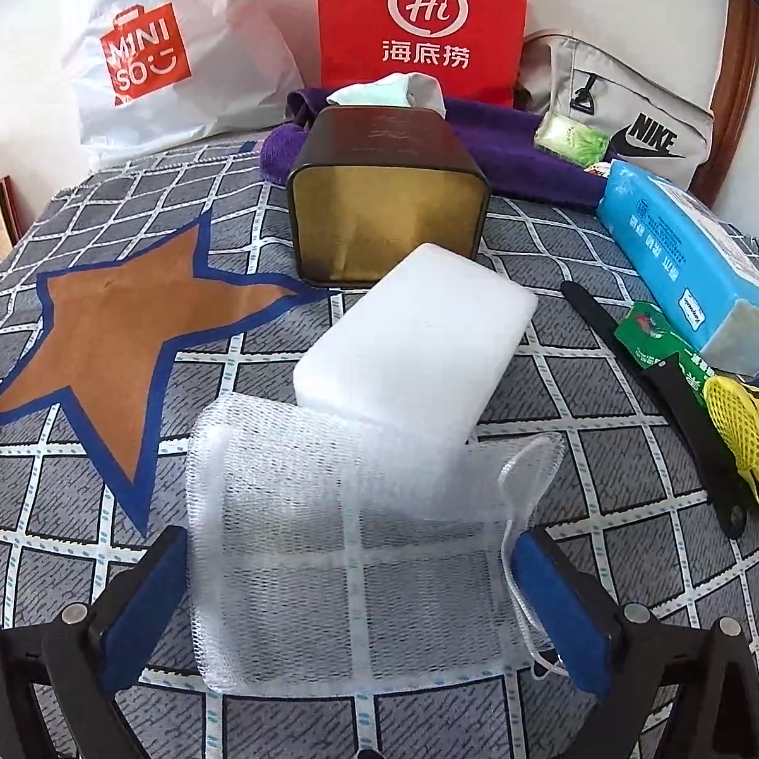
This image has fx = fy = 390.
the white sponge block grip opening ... 4.9 cm
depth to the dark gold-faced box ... 12.7 cm
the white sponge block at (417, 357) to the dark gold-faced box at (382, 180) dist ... 7.6 cm
